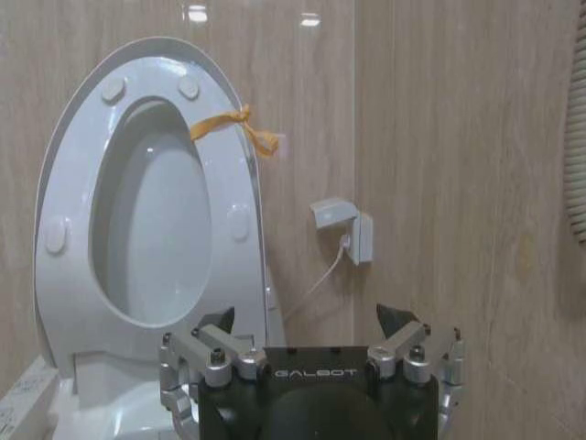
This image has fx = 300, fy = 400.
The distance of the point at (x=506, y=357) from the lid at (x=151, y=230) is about 60.4 centimetres.
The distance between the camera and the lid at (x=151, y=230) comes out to 56.2 centimetres.
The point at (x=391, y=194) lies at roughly 74.4 centimetres from the camera.
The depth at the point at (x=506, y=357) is 40.4 centimetres.
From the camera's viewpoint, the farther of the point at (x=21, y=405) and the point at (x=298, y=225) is the point at (x=298, y=225).
